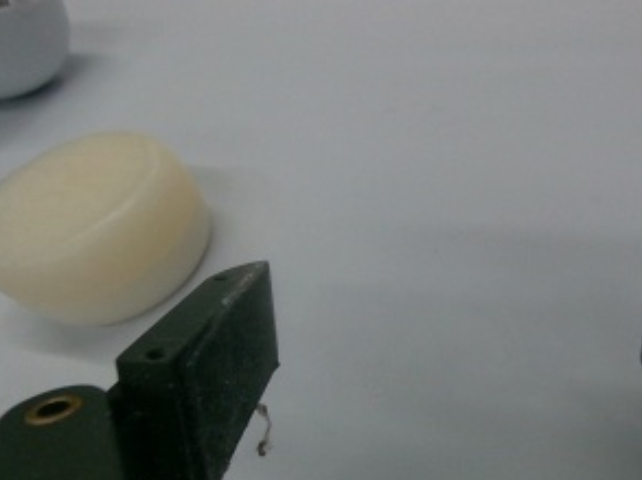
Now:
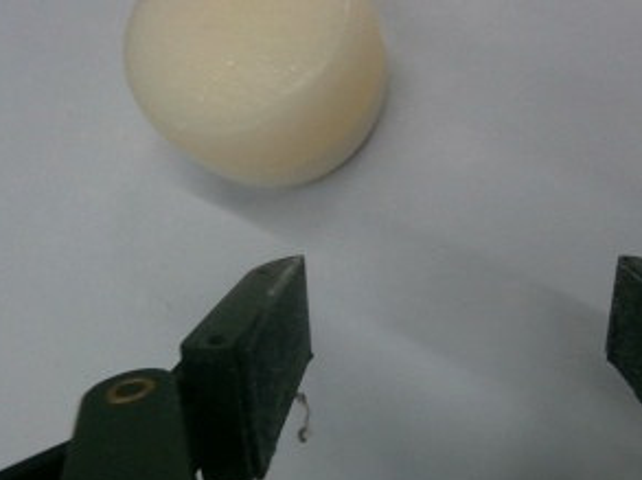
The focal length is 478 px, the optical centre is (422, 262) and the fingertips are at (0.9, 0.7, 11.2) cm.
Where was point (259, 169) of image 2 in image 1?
[83, 297]
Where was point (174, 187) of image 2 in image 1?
[13, 350]
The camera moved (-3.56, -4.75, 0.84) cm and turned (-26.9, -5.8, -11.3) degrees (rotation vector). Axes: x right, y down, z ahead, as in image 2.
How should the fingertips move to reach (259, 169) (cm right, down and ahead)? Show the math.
In image 1: (83, 297)
Lens distortion: small
With the camera's turn undone = (83, 297) rotated by (26.9, 5.8, 11.3) degrees = (141, 0)
Parallax in y = 0 - 169 = -169 px
Pixels from centre = 0 - 262 = -262 px
Depth = (focal length * move down - pixels from centre * move ahead) / parallax = (478 * (-4.75) - (-262) * 0.84) / (-169) = (-2270.5 - (-220.08)) / (-169) = -2050.42 / (-169) = 12.1 cm
Right of the camera = (x - centre x) * depth / focal length = (259 - 422) * 12.1 / 478 = -4.1 cm
Down from the camera = (y - centre y) * depth / focal length = (169 - 262) * 12.1 / 478 = -2.4 cm
Offset = (right, down, depth) - fingertips = (-4.1, -2.4, 12.1) - (0.9, 0.7, 11.2) = (-5.0, -3.1, 0.9) cm
Would closing now pinch that exact spot? no
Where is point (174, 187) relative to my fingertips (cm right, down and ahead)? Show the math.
In image 1: (13, 350)
Lens distortion: small
With the camera's turn undone = (13, 350) rotated by (26.9, 5.8, 11.3) degrees = (82, 46)
Parallax in y = 46 - 187 = -141 px
Pixels from centre = 46 - 262 = -216 px
Depth = (focal length * move down - pixels from centre * move ahead) / parallax = (478 * (-4.75) - (-216) * 0.84) / (-141) = (-2270.5 - (-181.44)) / (-141) = -2089.06 / (-141) = 14.8 cm
Right of the camera = (x - centre x) * depth / focal length = (174 - 422) * 14.8 / 478 = -7.7 cm
Down from the camera = (y - centre y) * depth / focal length = (187 - 262) * 14.8 / 478 = -2.3 cm
Offset = (right, down, depth) - fingertips = (-7.7, -2.3, 14.8) - (0.9, 0.7, 11.2) = (-8.6, -3.0, 3.6) cm
Would closing now pinch that exact spot? no
